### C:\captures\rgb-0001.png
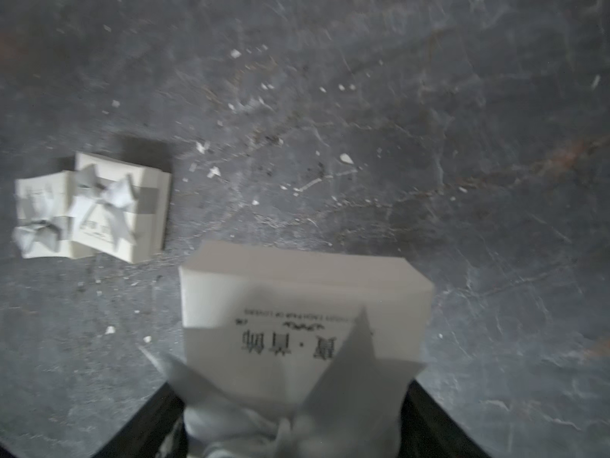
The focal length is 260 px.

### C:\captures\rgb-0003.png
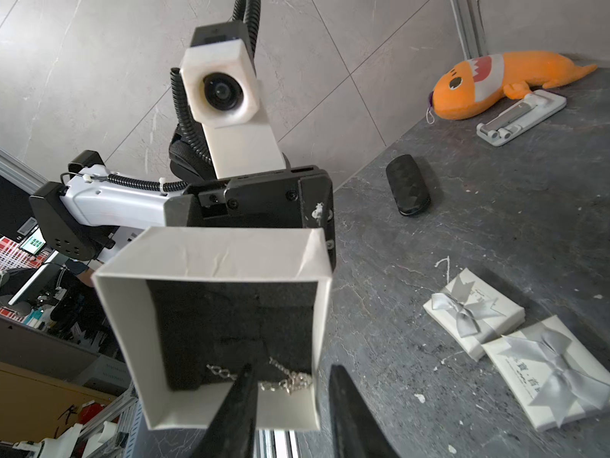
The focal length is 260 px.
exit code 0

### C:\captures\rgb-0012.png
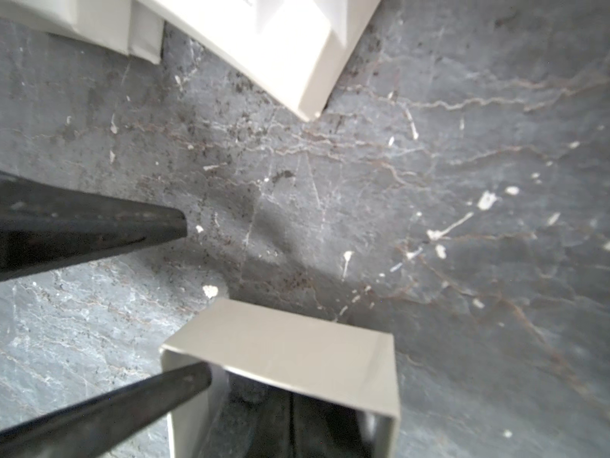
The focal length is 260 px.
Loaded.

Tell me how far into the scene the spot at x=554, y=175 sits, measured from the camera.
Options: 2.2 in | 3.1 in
3.1 in
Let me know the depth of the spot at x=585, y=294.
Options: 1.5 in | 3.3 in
3.3 in
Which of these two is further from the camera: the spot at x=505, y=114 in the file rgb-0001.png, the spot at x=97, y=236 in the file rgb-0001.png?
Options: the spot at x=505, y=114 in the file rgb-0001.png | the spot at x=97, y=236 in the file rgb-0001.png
the spot at x=97, y=236 in the file rgb-0001.png
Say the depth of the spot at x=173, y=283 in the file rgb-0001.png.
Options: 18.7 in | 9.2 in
9.2 in
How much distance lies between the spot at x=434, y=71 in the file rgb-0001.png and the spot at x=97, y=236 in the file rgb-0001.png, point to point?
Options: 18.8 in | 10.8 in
10.8 in
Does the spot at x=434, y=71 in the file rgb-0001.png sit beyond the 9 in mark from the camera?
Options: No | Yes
No
